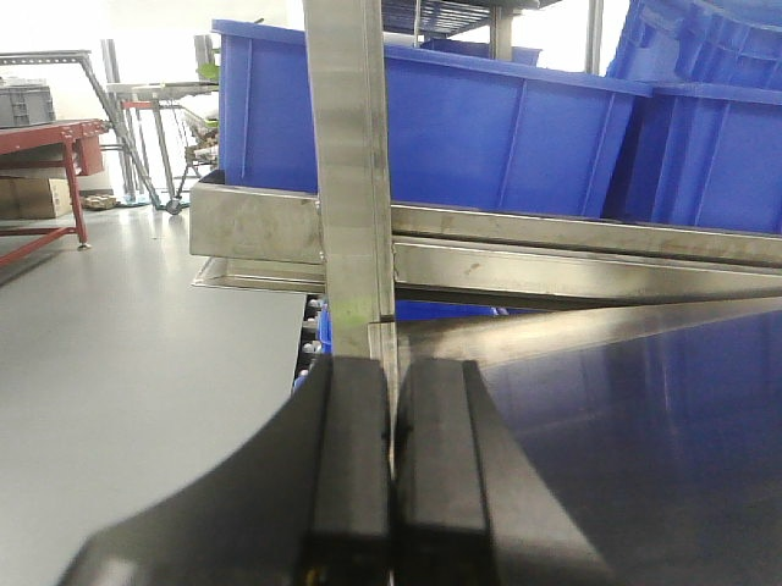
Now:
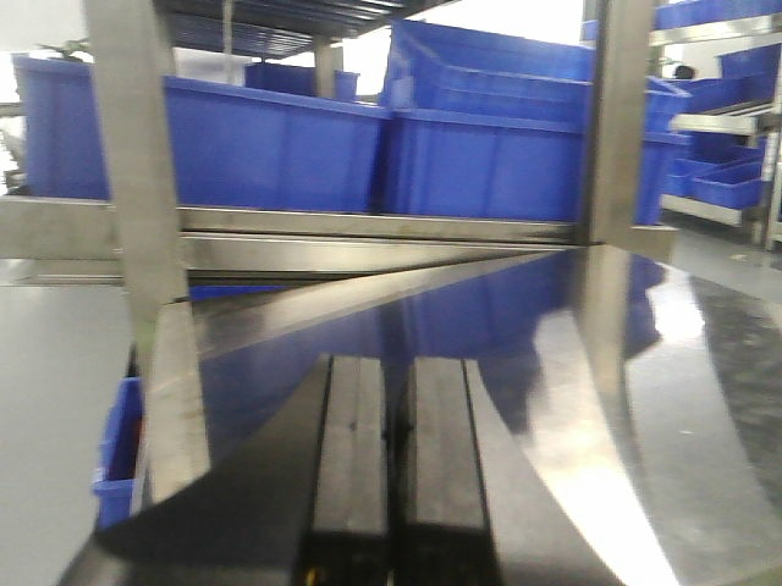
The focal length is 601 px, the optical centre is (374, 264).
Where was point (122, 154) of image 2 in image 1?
[335, 138]
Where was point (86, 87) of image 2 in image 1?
[289, 56]
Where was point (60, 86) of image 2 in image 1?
[262, 55]
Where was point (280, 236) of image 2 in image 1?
[507, 246]
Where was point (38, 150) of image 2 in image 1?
[233, 132]
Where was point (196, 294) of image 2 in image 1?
[400, 314]
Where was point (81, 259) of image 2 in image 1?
[275, 261]
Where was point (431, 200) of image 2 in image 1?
[704, 207]
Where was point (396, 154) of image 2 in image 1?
[653, 143]
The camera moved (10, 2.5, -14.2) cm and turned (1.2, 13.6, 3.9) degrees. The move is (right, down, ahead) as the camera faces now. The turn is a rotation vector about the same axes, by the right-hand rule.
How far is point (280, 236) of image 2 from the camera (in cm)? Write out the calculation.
Match in image 1: (507, 246)
Lens distortion: small
With the camera's turn undone = (507, 246) rotated by (-1.2, -13.6, -3.9) degrees = (361, 255)
Disparity in x = 361 - 280 = 81 px
Pixels from centre = 361 - 374 = -13 px
Depth = (focal length * move right - pixels from centre * move ahead) / disparity = (601 * 10 - (-13) * (-14.2)) / 81 = (6010 - 184.6) / 81 = 5825.4 / 81 = 71.9 cm
